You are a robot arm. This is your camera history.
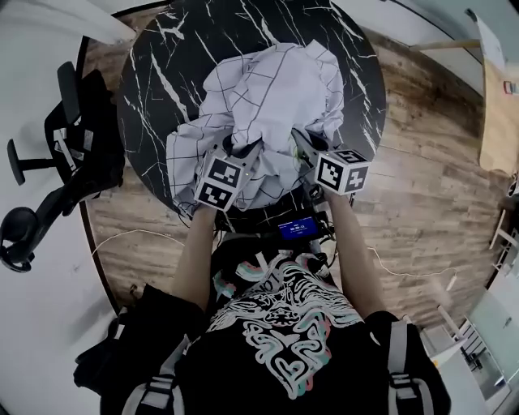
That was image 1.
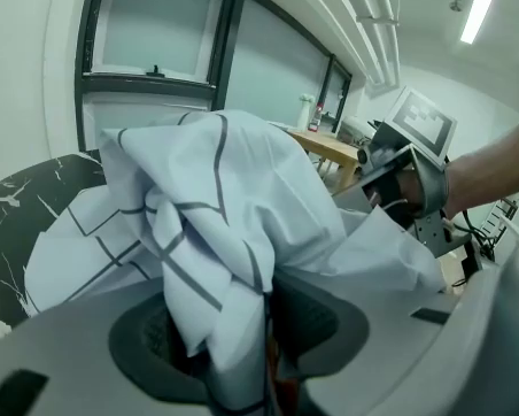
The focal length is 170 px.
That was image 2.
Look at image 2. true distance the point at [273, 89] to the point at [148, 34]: 3.9 ft
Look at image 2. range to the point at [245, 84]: 3.9 ft
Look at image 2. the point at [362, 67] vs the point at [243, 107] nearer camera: The point at [243, 107]
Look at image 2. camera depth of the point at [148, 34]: 1.8 ft
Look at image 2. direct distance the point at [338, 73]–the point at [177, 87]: 8.4 ft
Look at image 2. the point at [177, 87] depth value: 2.7 ft
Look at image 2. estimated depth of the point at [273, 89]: 4.7 ft
